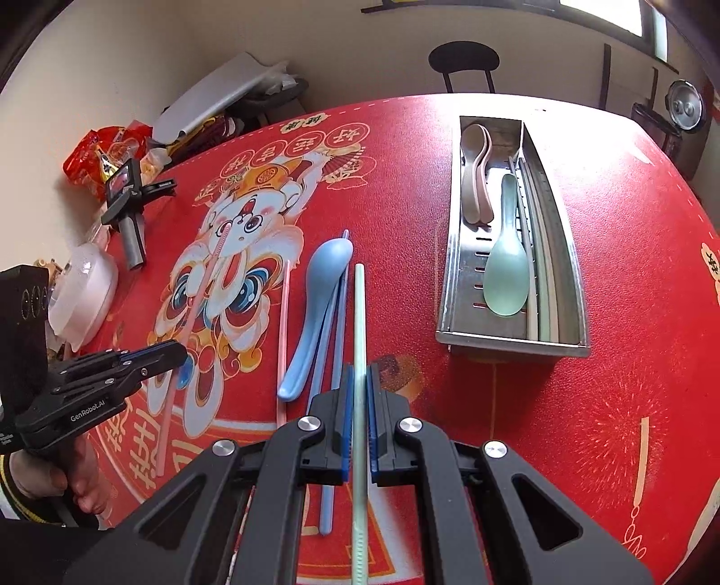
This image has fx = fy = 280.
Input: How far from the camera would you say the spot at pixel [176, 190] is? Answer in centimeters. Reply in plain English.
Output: The spot at pixel [176, 190] sits 49.6 cm from the camera.
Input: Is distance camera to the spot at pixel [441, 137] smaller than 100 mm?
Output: no
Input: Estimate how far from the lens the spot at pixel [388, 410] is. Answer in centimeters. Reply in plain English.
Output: Measured from the camera, the spot at pixel [388, 410] is 9.1 cm away.
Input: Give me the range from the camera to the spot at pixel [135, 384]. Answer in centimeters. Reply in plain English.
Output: The distance between the lens and the spot at pixel [135, 384] is 13.3 cm.
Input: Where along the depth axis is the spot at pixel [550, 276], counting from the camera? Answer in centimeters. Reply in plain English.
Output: The spot at pixel [550, 276] is at a depth of 18.0 cm.
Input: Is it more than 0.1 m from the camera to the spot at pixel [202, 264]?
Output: yes
